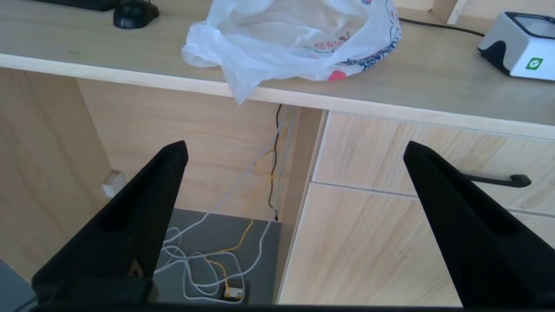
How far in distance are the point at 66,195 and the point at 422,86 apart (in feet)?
3.649

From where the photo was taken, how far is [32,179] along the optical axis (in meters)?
0.833

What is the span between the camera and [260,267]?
46.15 inches

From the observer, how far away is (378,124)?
0.375 metres

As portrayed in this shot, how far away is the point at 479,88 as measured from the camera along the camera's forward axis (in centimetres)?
41.3

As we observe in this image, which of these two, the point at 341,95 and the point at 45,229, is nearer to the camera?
the point at 341,95

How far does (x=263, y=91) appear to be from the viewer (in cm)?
35.3

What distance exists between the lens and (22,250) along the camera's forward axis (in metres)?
0.847

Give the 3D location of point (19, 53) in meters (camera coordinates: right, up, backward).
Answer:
(-0.337, 0.141, -0.369)

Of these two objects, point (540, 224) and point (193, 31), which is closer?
point (193, 31)

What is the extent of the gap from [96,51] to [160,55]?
0.283 feet

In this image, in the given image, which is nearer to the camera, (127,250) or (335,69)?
(127,250)

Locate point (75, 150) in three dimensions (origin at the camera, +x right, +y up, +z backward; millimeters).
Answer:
(-695, 37, -973)

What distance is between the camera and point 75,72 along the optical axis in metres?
0.365

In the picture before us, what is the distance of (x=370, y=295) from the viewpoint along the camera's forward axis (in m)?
0.694

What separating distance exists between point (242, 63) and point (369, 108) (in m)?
0.166

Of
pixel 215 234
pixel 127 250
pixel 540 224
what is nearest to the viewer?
pixel 127 250

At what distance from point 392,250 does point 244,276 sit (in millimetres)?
744

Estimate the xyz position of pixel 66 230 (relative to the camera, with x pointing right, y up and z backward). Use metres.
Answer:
(-0.747, -0.243, -0.999)

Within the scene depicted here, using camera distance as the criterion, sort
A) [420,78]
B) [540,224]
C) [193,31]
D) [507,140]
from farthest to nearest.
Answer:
[540,224]
[420,78]
[507,140]
[193,31]

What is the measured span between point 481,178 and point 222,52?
15.32 inches

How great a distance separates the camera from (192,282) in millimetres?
1122
